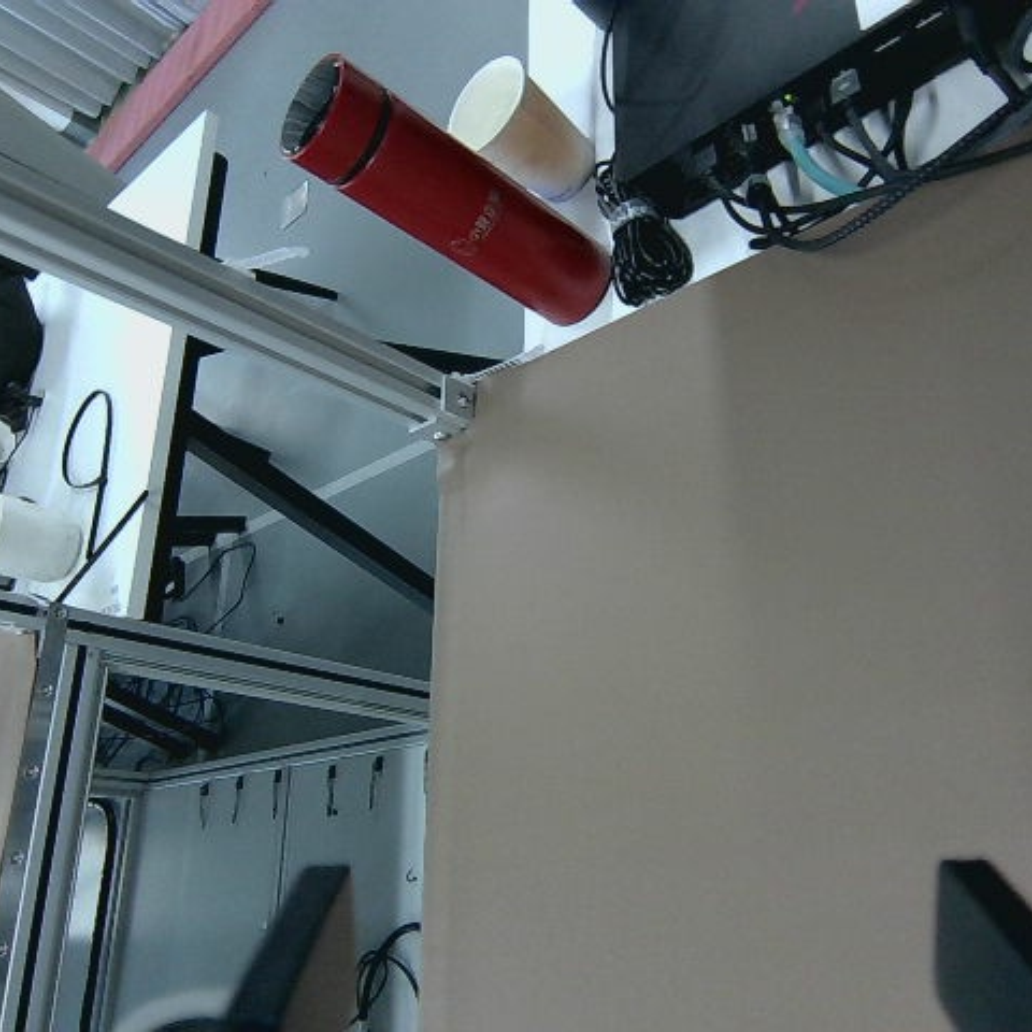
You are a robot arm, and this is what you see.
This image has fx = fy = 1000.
the red bottle real-world length: 231 millimeters
the red bottle est. width: 62 millimeters
farther from camera (the paper cup located at (x=506, y=119) vs the red bottle): the paper cup
